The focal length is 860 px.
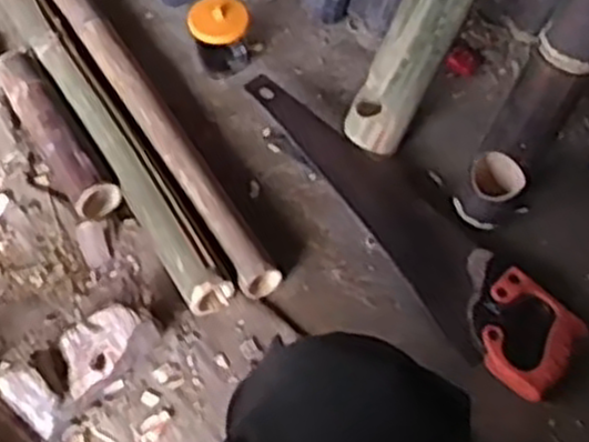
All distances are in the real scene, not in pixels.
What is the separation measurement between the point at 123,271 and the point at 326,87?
0.372 m

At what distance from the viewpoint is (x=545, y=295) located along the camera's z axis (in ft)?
3.077

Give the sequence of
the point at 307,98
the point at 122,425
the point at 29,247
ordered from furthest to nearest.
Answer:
the point at 307,98, the point at 29,247, the point at 122,425

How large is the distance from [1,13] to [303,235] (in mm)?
562

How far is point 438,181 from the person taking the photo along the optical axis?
1.055 m

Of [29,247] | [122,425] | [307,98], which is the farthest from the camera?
[307,98]

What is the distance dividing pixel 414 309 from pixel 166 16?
566 millimetres

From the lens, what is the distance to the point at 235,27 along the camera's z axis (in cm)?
108.8

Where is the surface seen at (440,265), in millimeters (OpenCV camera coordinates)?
(159, 49, 949)

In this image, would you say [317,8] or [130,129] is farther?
[317,8]

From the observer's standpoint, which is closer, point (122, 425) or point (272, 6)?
point (122, 425)

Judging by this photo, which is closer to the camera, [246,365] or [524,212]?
[246,365]

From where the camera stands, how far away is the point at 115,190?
39.67 inches

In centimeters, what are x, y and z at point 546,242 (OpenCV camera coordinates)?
(28.7, 2.4, 99.8)

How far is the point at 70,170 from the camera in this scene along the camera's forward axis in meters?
0.993

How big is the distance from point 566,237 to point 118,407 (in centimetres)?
53.6

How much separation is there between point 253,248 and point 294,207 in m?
0.111

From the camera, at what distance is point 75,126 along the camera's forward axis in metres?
1.045

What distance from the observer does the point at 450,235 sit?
0.988m

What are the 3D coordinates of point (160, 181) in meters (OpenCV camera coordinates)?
(-0.157, -0.046, 1.004)

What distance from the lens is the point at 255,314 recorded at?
95.1 centimetres

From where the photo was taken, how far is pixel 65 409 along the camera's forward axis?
852mm

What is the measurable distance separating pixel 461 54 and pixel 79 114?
508 millimetres
